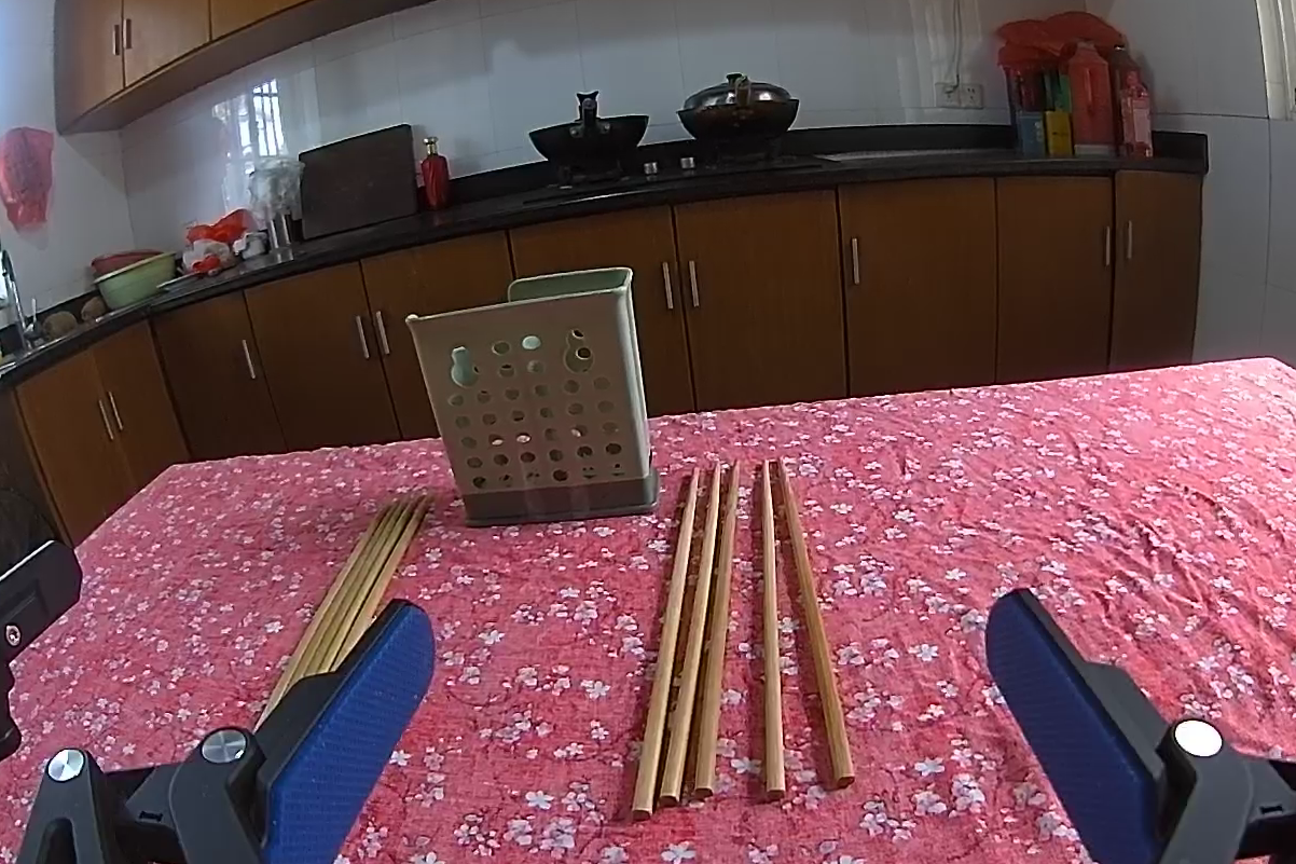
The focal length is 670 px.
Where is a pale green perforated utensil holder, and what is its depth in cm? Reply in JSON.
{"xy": [541, 401], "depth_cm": 38.0}
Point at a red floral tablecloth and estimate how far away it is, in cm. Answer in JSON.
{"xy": [1145, 552], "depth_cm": 30.4}
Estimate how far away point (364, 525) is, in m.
0.42
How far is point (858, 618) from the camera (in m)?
0.30
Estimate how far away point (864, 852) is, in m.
0.18
